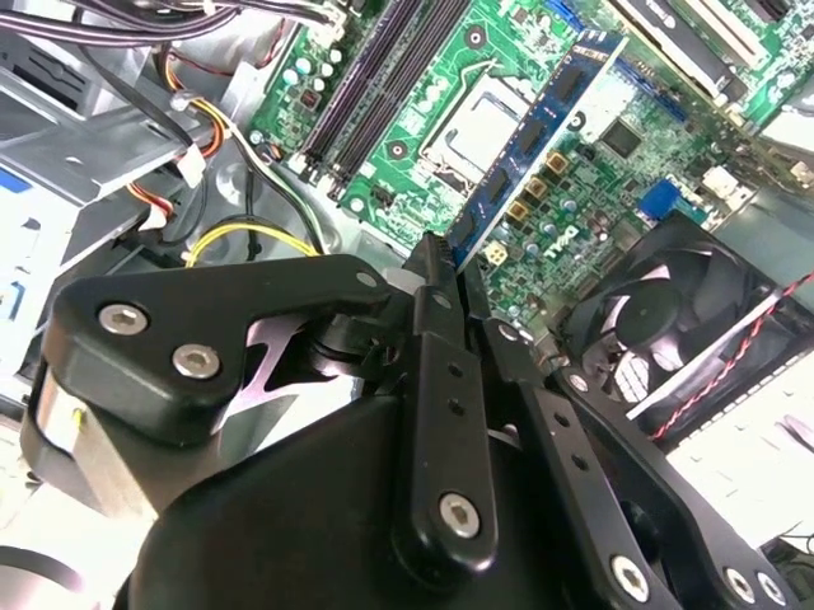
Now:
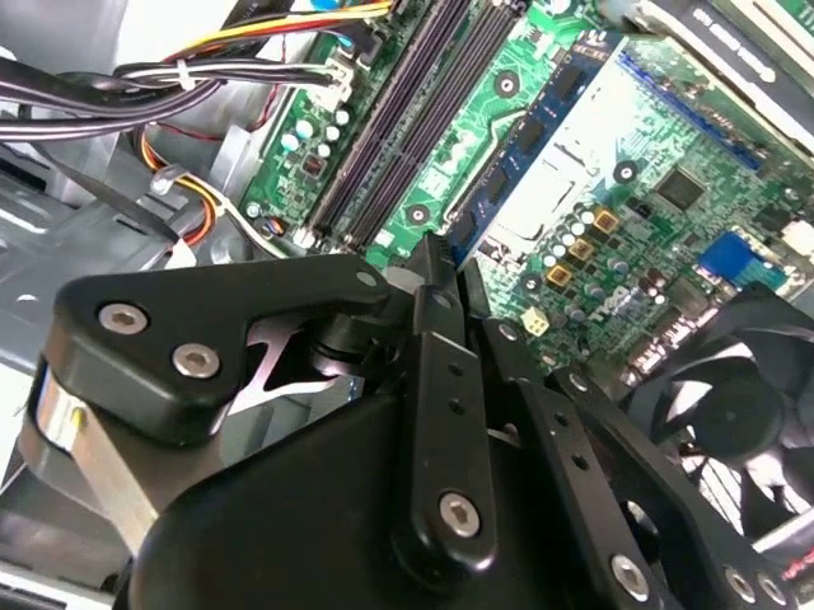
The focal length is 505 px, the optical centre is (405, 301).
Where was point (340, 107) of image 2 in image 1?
[334, 46]
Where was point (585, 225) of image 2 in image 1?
[540, 165]
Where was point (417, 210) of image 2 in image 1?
[397, 145]
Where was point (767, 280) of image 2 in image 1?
[691, 218]
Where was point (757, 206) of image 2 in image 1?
[687, 157]
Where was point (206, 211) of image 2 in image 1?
[216, 131]
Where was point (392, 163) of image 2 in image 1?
[376, 100]
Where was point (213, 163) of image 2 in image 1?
[223, 94]
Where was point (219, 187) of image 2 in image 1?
[228, 114]
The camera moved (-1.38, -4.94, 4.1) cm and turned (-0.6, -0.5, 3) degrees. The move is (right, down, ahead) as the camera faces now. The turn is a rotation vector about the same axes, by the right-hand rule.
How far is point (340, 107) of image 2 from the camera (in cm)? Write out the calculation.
In image 1: (334, 46)
Lens distortion: small
Without the rotation = (334, 46) rotated by (0.6, 0.5, -3) degrees = (325, 44)
Parallax in y = 44 − 107 = -63 px
Pixels from centre = 44 − 301 = -257 px
Depth = (focal length × move down − pixels from centre × move ahead) / parallax = (505 × (-4.94) − (-257) × 4.1) / (-63) = (-2494.7 − (-1053.7)) / (-63) = -1441 / (-63) = 22.9 cm
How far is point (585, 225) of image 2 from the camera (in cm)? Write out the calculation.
In image 1: (540, 165)
Lens distortion: small
Without the rotation = (540, 165) rotated by (0.6, 0.5, -3) degrees = (538, 152)
Parallax in y = 152 − 225 = -73 px
Pixels from centre = 152 − 301 = -149 px
Depth = (focal length × move down − pixels from centre × move ahead) / parallax = (505 × (-4.94) − (-149) × 4.1) / (-73) = (-2494.7 − (-610.9)) / (-73) = -1883.8 / (-73) = 25.8 cm
